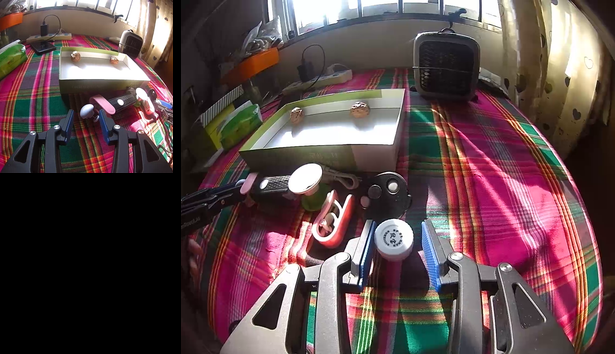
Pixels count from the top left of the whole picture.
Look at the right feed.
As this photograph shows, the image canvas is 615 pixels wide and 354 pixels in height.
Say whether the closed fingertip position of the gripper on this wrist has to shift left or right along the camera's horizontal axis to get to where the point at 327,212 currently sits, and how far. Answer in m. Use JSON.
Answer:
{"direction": "left", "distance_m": 0.057}

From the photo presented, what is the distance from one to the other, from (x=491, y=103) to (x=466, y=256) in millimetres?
335

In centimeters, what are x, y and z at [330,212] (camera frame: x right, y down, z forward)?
(-5.3, 2.4, 12.5)

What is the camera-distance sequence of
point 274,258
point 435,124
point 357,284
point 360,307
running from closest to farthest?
point 357,284 < point 360,307 < point 274,258 < point 435,124

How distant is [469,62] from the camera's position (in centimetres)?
20.5

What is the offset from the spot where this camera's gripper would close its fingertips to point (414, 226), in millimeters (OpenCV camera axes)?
(14, -2, 1)

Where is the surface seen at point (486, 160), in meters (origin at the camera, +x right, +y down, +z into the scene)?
(0.104, -0.025, 0.174)

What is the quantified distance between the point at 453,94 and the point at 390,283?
295 mm

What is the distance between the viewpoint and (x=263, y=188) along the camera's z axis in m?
0.136

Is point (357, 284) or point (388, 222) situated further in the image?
point (388, 222)

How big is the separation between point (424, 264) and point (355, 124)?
0.205 metres

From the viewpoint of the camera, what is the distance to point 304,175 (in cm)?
13.1

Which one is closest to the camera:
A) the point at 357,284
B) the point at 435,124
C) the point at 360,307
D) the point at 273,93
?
the point at 357,284

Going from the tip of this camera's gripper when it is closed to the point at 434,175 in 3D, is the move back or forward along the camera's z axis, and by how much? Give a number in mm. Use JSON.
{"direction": "forward", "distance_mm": 34}

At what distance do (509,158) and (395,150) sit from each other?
14.7 cm

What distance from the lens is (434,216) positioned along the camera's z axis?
13.5 centimetres

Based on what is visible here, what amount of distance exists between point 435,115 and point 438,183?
0.136m

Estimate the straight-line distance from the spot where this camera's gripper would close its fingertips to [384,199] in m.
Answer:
0.026

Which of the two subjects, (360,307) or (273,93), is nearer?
(360,307)

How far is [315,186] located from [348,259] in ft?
0.269

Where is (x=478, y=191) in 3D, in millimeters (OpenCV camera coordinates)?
(78, 9, 148)

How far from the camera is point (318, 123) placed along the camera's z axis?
0.805ft

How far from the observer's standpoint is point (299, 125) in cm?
25.2

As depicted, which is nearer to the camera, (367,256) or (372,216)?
(367,256)

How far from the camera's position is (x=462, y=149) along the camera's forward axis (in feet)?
0.611

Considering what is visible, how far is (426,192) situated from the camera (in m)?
0.151

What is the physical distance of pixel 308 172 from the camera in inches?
5.28
